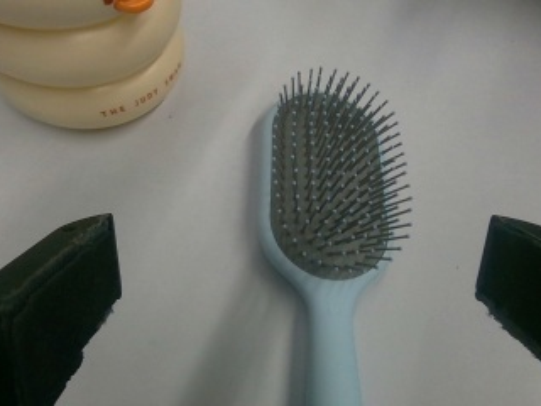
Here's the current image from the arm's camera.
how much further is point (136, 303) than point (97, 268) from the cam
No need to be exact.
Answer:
95 mm
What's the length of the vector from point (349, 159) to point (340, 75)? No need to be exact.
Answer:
85 mm
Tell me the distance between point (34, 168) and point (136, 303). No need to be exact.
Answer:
90 mm
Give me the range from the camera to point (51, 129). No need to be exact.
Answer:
197 mm
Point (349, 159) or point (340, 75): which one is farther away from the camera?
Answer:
point (340, 75)
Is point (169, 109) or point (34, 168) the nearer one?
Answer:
point (34, 168)
